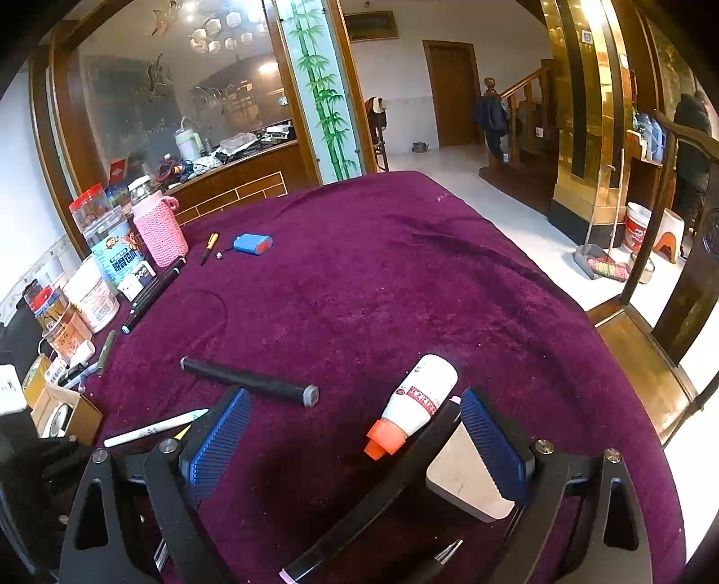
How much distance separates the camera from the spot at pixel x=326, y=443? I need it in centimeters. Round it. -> 16
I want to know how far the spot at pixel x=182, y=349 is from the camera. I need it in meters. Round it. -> 0.26
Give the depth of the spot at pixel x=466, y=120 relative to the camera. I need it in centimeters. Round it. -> 358
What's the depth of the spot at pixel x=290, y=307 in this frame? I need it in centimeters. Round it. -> 28
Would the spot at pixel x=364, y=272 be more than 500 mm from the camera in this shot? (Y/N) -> N.
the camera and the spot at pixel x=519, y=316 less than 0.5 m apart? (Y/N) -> Y.
